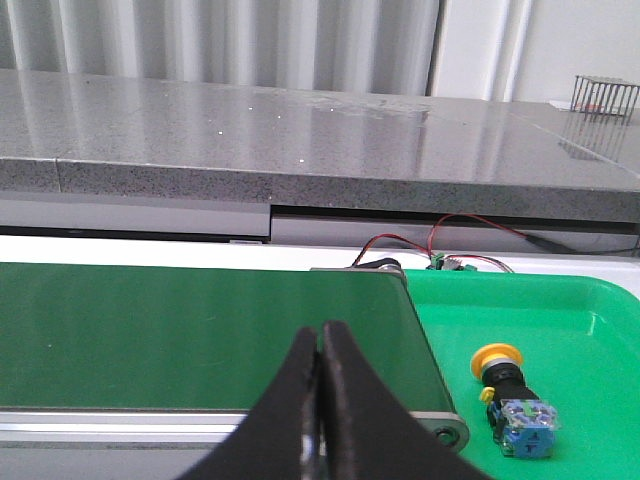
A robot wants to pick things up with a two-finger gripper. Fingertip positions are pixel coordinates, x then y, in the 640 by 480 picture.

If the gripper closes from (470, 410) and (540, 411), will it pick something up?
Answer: Yes

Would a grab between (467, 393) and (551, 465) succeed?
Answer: Yes

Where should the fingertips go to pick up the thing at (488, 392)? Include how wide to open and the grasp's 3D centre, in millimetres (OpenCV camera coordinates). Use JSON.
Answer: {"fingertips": [[444, 403], [584, 428]], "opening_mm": 89, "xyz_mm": [125, 123, 326]}

